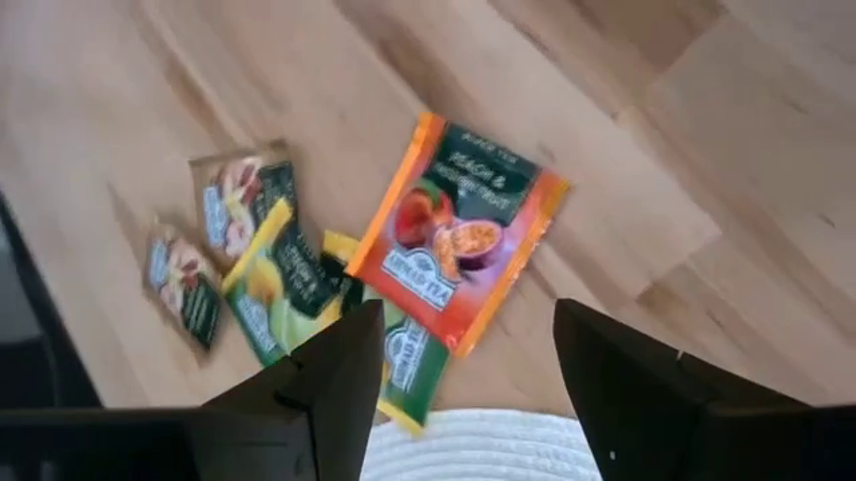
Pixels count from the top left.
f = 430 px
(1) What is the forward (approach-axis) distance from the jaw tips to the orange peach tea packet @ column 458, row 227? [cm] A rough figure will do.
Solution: 6 cm
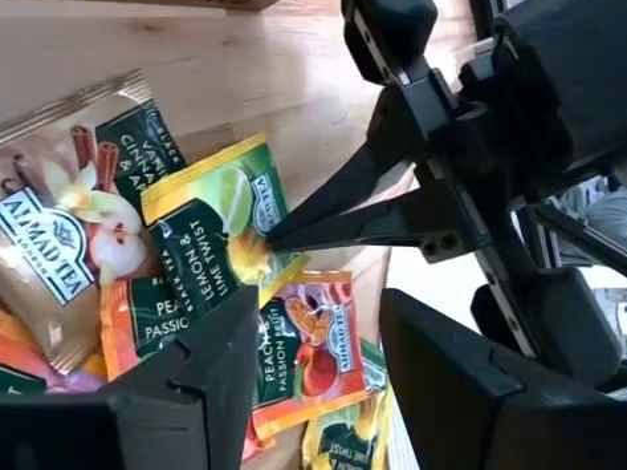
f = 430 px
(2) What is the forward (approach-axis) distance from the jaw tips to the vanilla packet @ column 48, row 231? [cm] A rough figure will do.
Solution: 2 cm
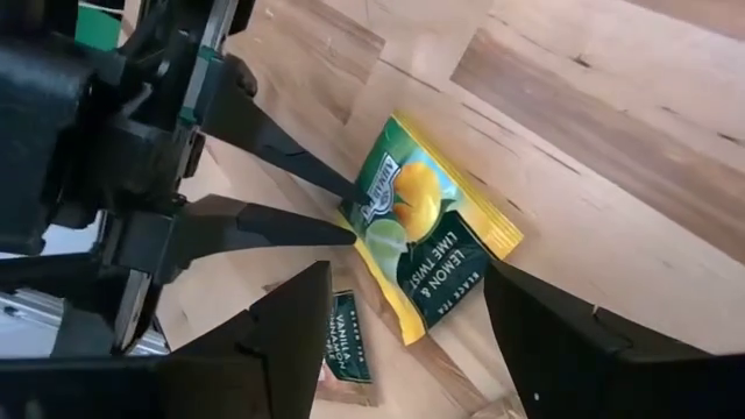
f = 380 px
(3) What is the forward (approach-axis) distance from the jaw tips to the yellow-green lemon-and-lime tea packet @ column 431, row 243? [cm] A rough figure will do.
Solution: 4 cm
